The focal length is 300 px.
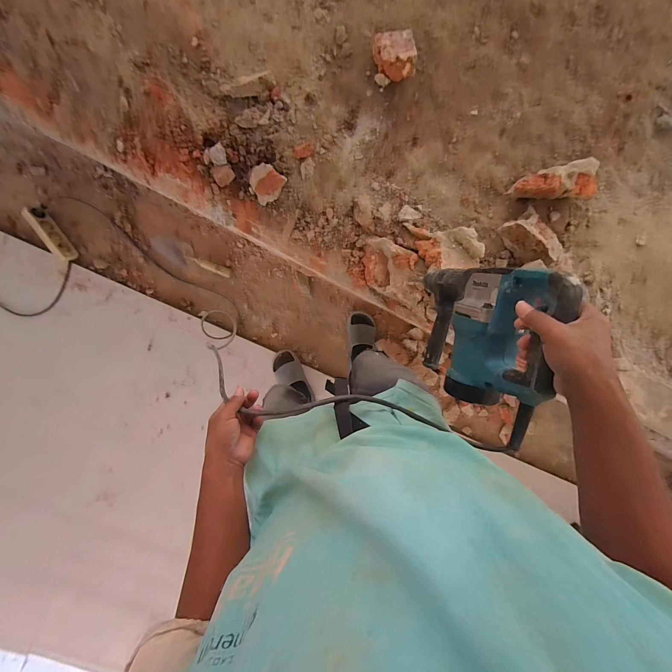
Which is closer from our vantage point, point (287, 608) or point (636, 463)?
point (287, 608)

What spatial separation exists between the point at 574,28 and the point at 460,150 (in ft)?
1.48

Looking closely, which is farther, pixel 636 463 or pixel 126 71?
pixel 126 71

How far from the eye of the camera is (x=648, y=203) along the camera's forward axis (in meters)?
0.90

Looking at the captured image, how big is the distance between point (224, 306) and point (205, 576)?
990mm

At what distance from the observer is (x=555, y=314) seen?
1.164 ft

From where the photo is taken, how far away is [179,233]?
3.709ft

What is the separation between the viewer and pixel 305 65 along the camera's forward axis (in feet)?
2.67

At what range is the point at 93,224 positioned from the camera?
1.11 metres

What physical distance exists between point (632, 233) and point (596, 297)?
22.5cm

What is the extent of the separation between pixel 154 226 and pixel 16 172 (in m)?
0.49

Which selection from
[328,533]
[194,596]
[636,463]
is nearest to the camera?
[328,533]

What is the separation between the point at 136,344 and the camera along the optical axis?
46.41 inches

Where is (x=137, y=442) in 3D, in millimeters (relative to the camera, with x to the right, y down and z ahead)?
(-900, 482, 1349)

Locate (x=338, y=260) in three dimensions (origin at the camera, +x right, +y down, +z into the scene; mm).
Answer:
(9, -236, 929)

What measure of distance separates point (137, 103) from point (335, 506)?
3.495 ft

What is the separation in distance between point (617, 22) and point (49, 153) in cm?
183.3

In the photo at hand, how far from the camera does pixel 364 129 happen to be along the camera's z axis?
859 millimetres

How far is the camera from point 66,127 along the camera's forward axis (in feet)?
2.67

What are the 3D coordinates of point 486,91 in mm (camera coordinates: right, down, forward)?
(432, -701, 853)

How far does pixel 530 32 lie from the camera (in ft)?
2.76

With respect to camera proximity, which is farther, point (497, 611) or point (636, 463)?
point (636, 463)

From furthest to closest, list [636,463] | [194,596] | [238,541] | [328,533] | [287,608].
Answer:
1. [238,541]
2. [194,596]
3. [636,463]
4. [328,533]
5. [287,608]
